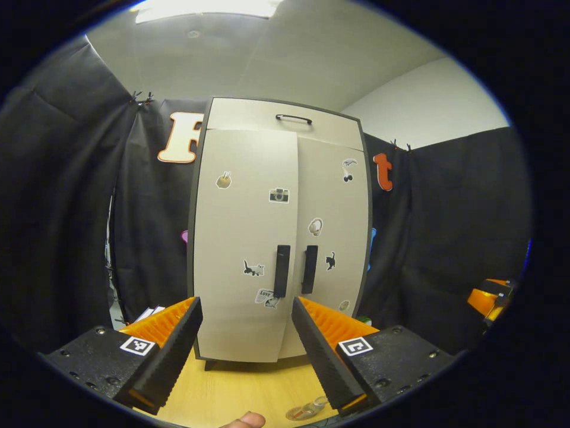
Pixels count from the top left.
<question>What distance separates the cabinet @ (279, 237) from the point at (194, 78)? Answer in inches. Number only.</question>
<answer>86.3</answer>
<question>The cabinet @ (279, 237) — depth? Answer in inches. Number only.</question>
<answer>17.2</answer>
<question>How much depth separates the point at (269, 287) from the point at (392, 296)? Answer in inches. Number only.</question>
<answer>17.4</answer>
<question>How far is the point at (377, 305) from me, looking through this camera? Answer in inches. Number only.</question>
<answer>32.6</answer>
